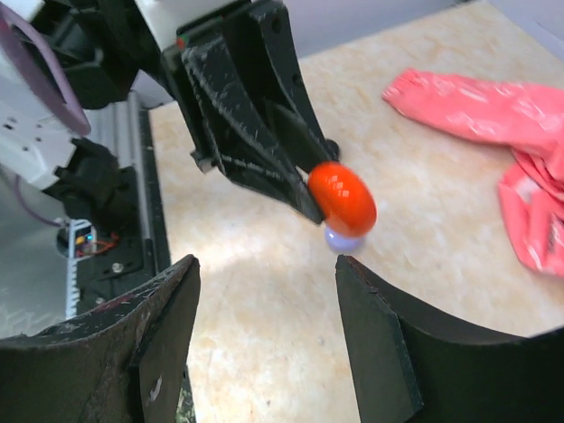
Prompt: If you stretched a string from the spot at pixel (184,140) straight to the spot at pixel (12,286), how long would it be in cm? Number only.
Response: 34.9

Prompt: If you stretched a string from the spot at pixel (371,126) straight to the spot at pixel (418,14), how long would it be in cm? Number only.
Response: 37.1

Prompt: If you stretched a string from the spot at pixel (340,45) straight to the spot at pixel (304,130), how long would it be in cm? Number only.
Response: 56.8

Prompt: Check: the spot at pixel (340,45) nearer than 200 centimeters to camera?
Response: Yep

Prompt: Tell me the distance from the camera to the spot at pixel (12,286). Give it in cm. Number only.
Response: 52.0

